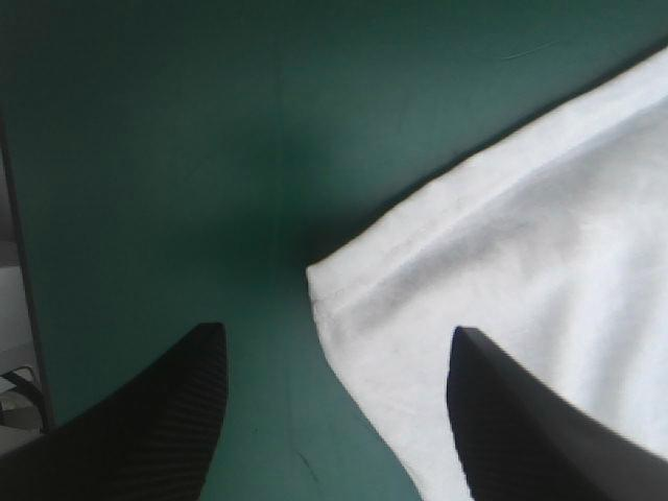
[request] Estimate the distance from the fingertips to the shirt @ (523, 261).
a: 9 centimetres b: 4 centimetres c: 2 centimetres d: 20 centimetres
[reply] a
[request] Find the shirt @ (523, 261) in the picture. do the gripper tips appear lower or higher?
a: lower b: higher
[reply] a
